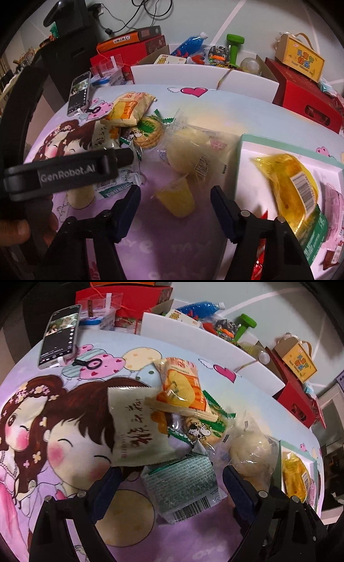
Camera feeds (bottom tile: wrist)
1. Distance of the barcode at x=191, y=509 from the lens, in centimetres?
9.3 centimetres
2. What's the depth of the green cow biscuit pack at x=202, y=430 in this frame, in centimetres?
13.8 centimetres
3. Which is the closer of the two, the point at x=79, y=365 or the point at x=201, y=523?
the point at x=201, y=523
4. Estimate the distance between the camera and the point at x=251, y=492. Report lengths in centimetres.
6.7 centimetres
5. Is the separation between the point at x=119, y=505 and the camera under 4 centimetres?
no
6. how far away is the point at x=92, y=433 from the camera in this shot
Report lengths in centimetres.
11.7 centimetres
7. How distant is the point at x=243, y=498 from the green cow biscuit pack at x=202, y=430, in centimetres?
8.3 centimetres
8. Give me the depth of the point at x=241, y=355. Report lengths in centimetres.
24.8 centimetres
